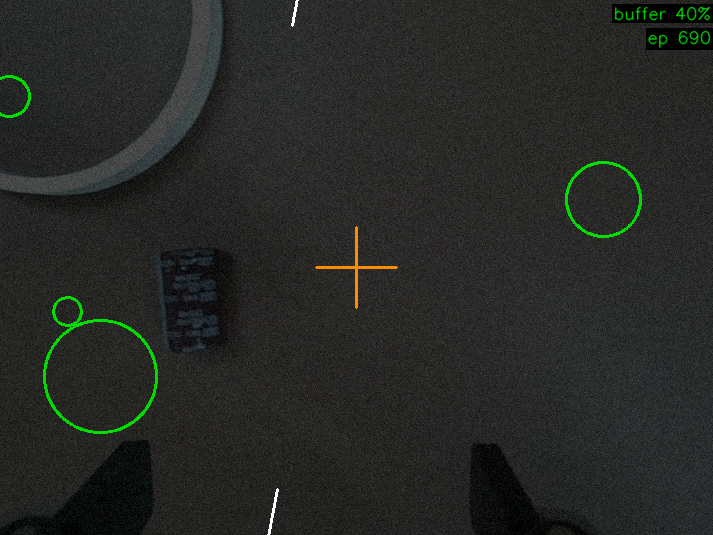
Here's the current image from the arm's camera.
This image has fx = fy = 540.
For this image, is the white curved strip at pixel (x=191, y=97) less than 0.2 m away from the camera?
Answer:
No
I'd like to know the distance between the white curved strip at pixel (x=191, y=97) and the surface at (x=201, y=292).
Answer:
About 0.088 m
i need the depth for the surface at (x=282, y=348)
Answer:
About 0.274 m
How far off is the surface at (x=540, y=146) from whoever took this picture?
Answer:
About 0.265 m
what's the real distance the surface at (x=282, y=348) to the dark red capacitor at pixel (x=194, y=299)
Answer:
About 0.054 m
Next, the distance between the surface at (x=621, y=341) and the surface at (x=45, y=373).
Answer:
About 0.294 m
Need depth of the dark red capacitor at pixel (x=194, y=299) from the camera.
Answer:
About 0.243 m
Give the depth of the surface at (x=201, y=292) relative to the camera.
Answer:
About 0.244 m
